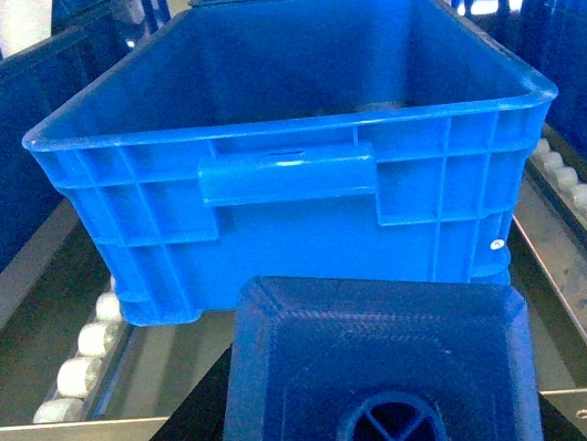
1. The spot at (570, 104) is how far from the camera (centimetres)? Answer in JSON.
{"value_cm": 50.8}
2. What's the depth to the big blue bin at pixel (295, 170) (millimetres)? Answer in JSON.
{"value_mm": 255}
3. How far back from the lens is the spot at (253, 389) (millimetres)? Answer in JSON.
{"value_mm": 62}
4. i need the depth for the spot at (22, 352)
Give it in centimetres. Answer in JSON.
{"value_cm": 37.9}
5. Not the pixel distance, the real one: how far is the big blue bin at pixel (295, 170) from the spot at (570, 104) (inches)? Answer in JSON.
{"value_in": 16.8}
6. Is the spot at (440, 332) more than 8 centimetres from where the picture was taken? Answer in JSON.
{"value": false}
